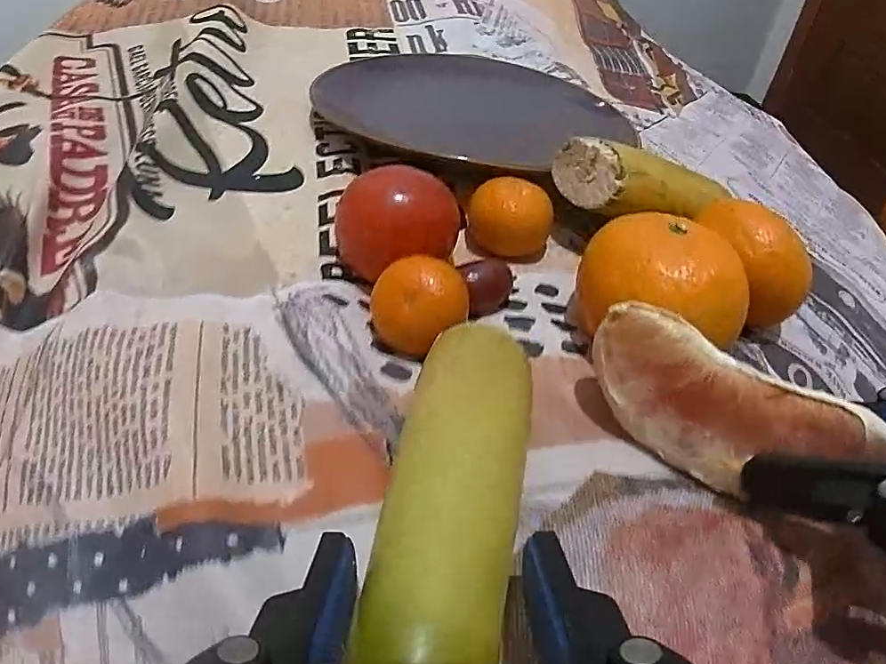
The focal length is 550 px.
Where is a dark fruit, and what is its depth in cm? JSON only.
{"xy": [487, 278], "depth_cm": 20.2}
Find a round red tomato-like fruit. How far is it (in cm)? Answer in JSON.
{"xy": [394, 214], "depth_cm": 18.9}
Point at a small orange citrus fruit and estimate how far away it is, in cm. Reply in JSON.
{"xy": [419, 294], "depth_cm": 17.8}
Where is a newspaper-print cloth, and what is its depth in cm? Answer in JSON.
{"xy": [87, 395], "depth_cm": 16.1}
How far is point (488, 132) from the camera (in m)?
0.290
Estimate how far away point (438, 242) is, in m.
0.198
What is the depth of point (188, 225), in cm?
21.8
